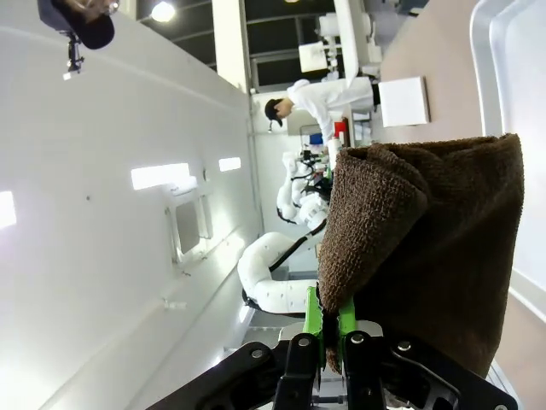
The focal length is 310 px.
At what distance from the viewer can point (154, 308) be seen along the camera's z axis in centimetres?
254.8

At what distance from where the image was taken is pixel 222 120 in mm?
4622

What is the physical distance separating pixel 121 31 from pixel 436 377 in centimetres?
296.9

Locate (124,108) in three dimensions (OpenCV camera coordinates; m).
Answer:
(-1.201, -0.885, 2.306)

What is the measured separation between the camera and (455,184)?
109 mm

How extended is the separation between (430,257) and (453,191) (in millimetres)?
30

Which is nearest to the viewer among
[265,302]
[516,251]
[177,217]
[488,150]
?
[488,150]

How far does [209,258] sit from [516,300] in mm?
3681

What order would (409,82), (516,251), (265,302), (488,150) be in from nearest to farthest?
(488,150) → (516,251) → (409,82) → (265,302)

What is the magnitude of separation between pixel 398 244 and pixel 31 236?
1.88 metres

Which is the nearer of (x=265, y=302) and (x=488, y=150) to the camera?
(x=488, y=150)

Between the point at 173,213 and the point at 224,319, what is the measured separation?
1.82 metres

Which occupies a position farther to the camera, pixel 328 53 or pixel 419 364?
pixel 328 53

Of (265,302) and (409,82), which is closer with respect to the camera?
(409,82)

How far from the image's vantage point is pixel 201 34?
18.011 feet

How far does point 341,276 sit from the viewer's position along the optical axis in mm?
118

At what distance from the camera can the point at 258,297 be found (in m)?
1.03

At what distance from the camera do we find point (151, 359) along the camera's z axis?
2360mm

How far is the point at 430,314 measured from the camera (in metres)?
0.12

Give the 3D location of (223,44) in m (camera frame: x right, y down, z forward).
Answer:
(-0.911, -3.477, 5.713)

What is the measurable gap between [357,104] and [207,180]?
7.403 feet

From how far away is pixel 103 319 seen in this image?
1903 mm

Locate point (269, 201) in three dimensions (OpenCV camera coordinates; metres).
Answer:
(0.016, -0.259, 6.067)
